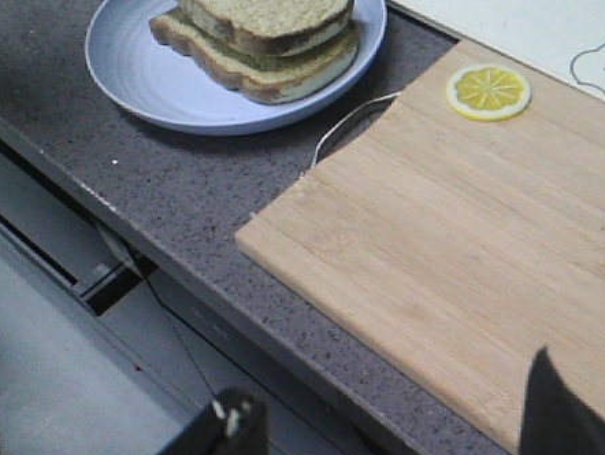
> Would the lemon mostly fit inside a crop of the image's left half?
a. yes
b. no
b. no
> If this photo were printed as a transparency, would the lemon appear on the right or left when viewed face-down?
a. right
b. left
b. left
